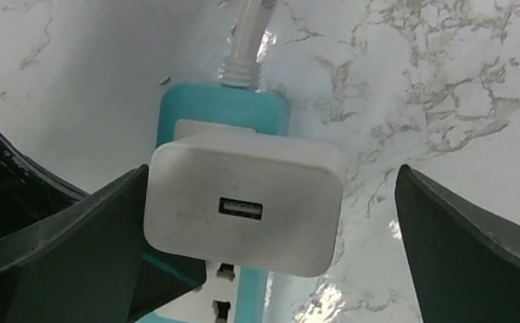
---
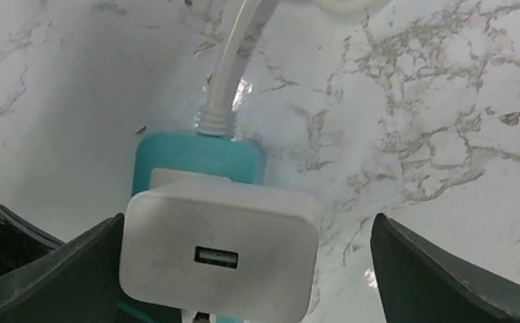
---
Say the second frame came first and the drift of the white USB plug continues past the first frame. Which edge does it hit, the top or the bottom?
the top
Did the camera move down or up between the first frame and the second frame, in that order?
up
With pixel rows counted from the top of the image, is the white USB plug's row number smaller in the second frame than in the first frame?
no
